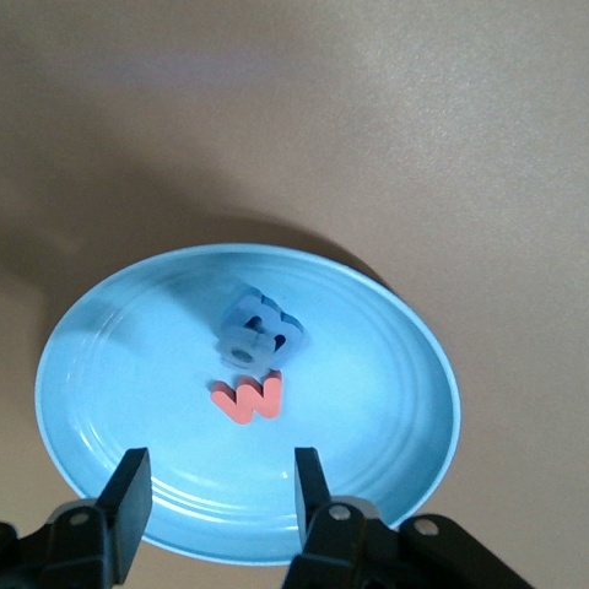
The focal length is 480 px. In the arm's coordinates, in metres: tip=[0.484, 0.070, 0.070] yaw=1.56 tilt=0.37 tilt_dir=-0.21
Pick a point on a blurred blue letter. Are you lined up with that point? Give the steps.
Blurred blue letter: at (258, 329)
Where the gripper would land: (239, 359)
Error right in the image ≈ 0.009 m
Error up in the image ≈ 0.017 m
Image right, in the arm's axes = (cos(yaw), sin(yaw)) = (cos(1.56), sin(1.56)) = (0.011, 1.000)
Image up, in the arm's axes = (-sin(yaw), cos(yaw)) = (-1.000, 0.011)
Move = error right × image right + error up × image up = 0.009 × (0.011, 1.000) + 0.017 × (-1.000, 0.011) = (-0.017, 0.009) m
New position = tip + move = (0.484, 0.070) + (-0.017, 0.009) = (0.467, 0.079) m
Length of the move = √((-0.017)² + 0.009²) = 0.019 m
Lined up (within 0.02 m)? 0.019 < 0.02, so yes
